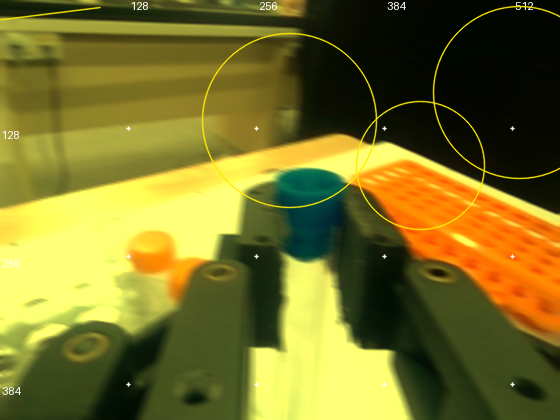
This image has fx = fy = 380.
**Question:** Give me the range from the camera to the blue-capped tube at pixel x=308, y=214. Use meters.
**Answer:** 0.098 m

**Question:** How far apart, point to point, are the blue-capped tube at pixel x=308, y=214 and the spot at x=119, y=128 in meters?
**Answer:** 2.485 m

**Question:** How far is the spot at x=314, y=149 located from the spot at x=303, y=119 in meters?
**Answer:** 0.936 m

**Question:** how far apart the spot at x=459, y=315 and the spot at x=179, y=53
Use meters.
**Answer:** 1.675 m

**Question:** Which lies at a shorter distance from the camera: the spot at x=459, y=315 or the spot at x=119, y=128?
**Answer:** the spot at x=459, y=315

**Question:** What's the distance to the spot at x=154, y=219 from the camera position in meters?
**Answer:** 0.401 m

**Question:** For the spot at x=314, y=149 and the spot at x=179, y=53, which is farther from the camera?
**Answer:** the spot at x=179, y=53

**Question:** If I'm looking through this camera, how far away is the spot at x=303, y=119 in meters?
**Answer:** 1.583 m

